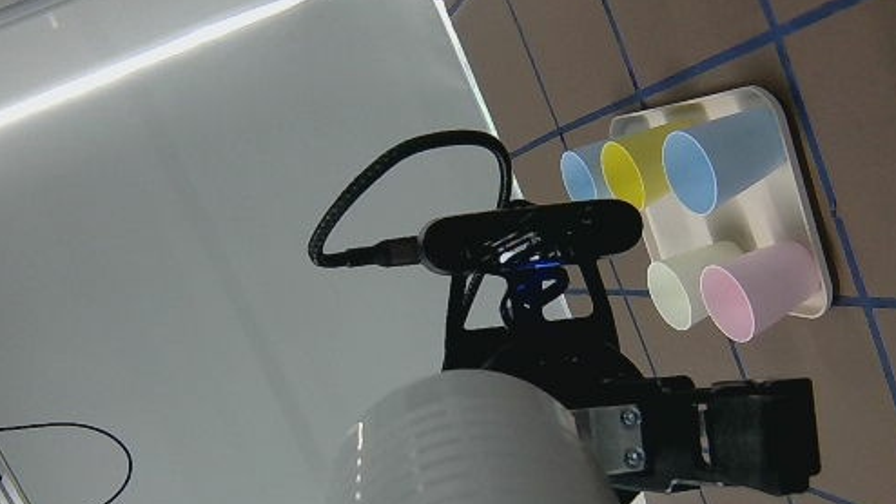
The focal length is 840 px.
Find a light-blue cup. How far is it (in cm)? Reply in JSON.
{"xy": [713, 158], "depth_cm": 69.7}
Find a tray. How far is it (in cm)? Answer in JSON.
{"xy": [769, 213], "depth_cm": 79.4}
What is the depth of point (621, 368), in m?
0.308
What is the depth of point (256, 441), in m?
1.850
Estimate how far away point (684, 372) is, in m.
1.119
